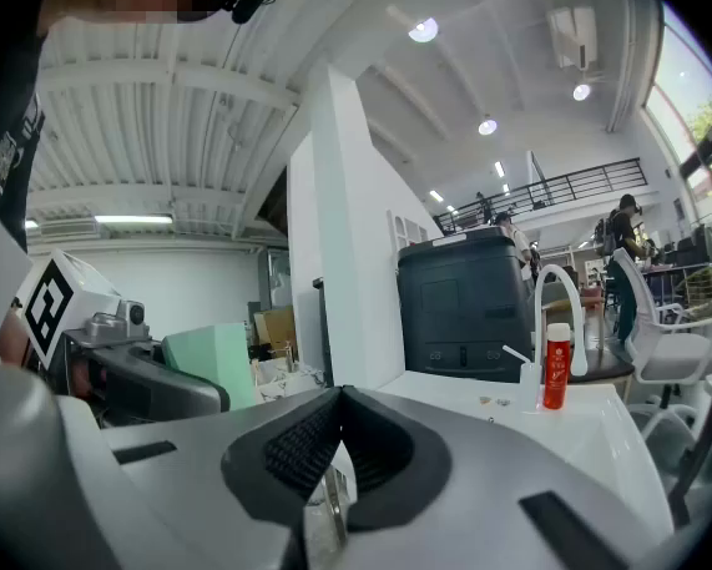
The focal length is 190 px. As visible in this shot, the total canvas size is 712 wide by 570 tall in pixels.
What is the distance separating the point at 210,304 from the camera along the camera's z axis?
298.2 centimetres

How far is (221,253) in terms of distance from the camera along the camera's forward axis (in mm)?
3278

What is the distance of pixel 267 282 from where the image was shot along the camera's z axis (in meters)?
2.23

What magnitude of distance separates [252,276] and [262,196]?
76.58 inches

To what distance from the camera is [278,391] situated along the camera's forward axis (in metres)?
0.67

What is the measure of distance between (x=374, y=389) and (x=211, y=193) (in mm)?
2991

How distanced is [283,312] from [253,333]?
503 millimetres

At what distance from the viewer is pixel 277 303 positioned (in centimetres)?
219.5

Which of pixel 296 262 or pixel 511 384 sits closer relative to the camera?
pixel 511 384

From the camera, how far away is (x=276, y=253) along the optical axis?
2293 millimetres

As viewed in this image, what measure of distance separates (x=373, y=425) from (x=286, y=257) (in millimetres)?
2485

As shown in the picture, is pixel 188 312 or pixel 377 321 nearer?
pixel 377 321

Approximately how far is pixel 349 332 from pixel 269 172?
6.790 ft

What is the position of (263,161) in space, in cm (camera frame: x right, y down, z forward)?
(-95.5, -132.0, 166.8)

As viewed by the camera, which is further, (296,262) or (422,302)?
(296,262)

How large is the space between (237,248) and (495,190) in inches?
266.19

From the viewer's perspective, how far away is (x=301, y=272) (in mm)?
1567

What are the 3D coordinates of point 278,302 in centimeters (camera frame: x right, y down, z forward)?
(-95.3, 21.3, 220.3)

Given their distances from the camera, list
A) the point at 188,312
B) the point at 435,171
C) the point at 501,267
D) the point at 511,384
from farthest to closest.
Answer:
the point at 435,171, the point at 188,312, the point at 501,267, the point at 511,384

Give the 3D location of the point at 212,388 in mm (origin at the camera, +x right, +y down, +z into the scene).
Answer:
(-80, 58, 81)

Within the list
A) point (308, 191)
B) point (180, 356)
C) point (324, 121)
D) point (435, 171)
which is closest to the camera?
point (180, 356)

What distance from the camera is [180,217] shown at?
2.30 m

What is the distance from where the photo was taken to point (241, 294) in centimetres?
339.1
